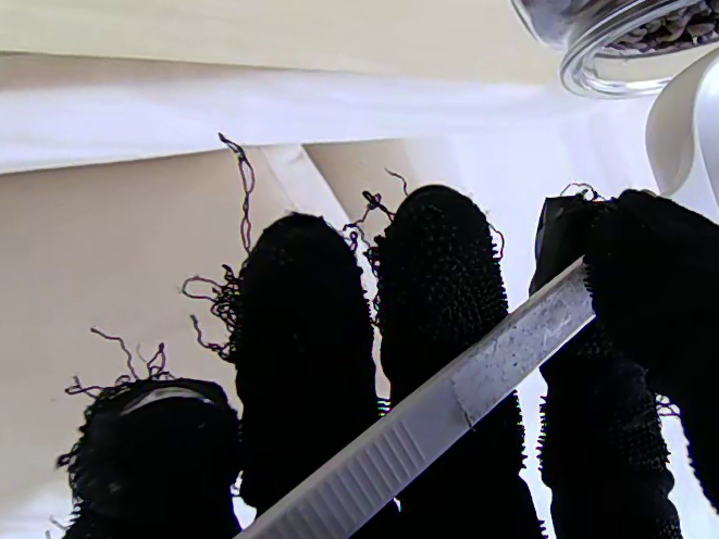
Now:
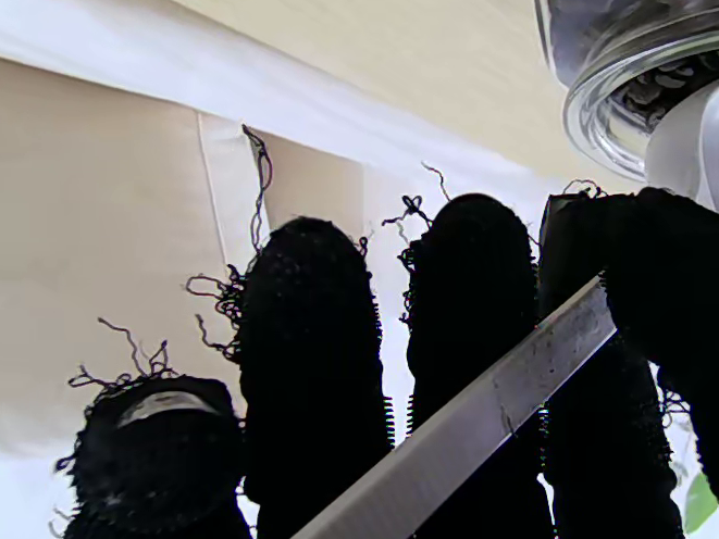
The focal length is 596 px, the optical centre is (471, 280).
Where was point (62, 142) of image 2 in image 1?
[174, 210]
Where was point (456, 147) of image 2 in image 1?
[474, 91]
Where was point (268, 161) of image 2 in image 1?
[325, 166]
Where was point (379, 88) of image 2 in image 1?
[390, 68]
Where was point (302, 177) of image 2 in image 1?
[357, 169]
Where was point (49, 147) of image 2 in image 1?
[167, 217]
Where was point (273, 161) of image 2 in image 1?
[329, 164]
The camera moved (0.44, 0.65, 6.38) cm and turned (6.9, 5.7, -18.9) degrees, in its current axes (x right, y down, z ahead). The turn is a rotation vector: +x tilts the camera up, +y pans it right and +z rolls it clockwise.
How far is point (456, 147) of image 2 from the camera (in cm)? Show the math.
Match in image 1: (474, 91)
Lens distortion: small
With the camera's turn undone = (474, 91) rotated by (-6.9, -5.7, 18.9) degrees = (464, 167)
Parallax in y = 167 - 147 = 20 px
Pixels from centre = 167 - 280 = -113 px
Depth = (focal length * move down - pixels from centre * move ahead) / parallax = (596 * 0.65 - (-113) * 6.38) / 20 = (387.4 - (-720.94)) / 20 = 1108.34 / 20 = 55.4 cm
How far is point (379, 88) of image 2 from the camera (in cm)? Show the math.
Match in image 1: (390, 68)
Lens distortion: small
With the camera's turn undone = (390, 68) rotated by (-6.9, -5.7, 18.9) degrees = (394, 119)
Parallax in y = 119 - 88 = 31 px
Pixels from centre = 119 - 280 = -161 px
Depth = (focal length * move down - pixels from centre * move ahead) / parallax = (596 * 0.65 - (-161) * 6.38) / 31 = (387.4 - (-1027.18)) / 31 = 1414.58 / 31 = 45.6 cm
